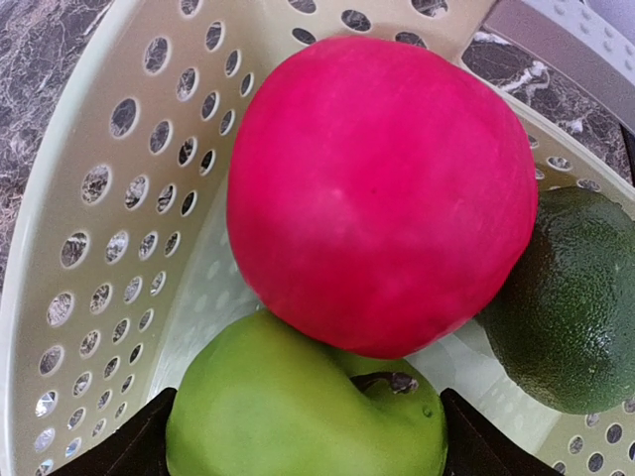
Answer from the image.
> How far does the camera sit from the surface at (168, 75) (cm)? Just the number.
6.6
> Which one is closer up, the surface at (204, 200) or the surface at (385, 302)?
surface at (385, 302)
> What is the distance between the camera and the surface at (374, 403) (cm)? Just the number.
7.1
